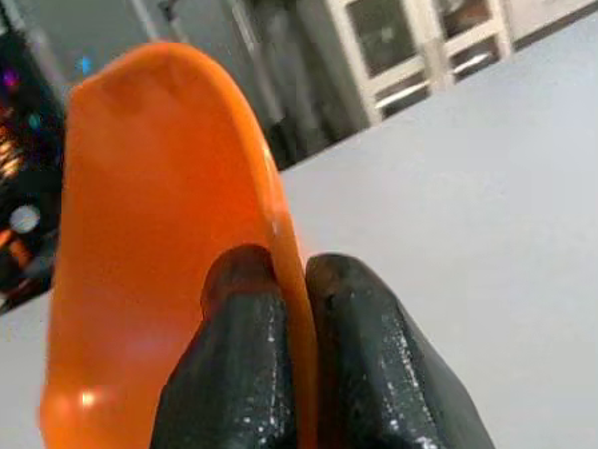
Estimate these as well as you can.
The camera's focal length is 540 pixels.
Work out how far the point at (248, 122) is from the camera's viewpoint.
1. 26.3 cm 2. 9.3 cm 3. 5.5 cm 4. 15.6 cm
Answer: 2
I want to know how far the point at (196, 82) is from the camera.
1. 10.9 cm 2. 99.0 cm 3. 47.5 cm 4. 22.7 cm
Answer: 1
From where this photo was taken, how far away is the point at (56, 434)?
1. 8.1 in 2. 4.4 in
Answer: 1
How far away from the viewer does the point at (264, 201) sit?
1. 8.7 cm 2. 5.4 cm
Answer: 1
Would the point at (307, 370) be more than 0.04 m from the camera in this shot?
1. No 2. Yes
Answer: 2
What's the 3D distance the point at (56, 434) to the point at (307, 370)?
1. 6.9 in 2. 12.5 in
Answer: 1
